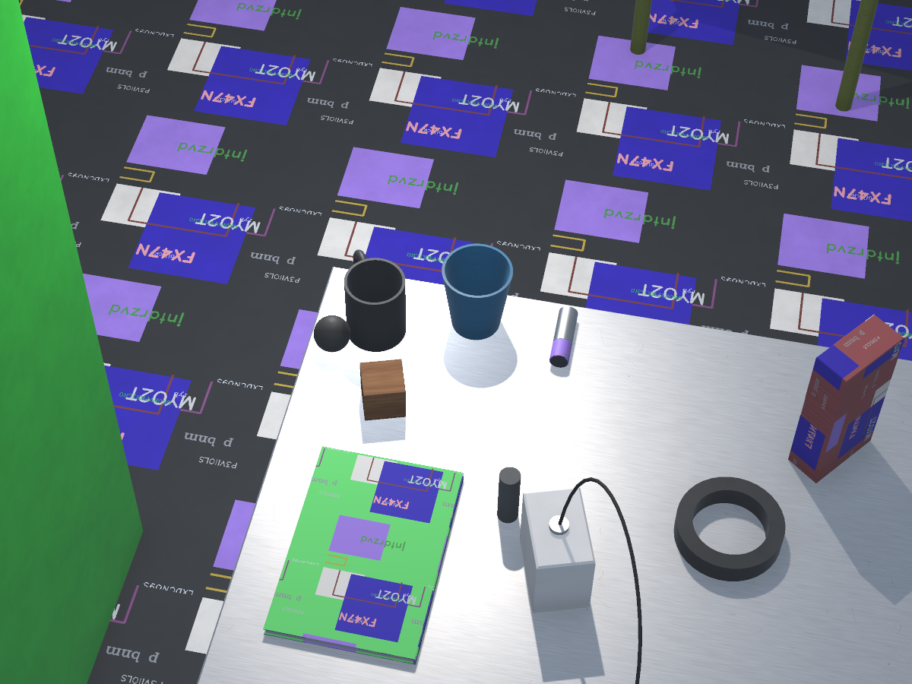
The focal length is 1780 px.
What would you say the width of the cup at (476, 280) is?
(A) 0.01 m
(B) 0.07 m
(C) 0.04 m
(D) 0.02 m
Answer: (B)
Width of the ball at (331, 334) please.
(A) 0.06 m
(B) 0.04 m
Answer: (B)
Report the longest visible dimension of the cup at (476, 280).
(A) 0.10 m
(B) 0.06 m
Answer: (A)
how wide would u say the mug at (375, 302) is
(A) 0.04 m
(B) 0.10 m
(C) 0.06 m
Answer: (C)
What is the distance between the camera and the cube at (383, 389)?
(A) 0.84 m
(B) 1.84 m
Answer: (B)
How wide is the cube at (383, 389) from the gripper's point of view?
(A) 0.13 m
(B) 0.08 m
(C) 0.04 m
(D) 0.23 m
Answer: (C)
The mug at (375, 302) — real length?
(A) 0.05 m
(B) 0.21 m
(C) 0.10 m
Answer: (C)
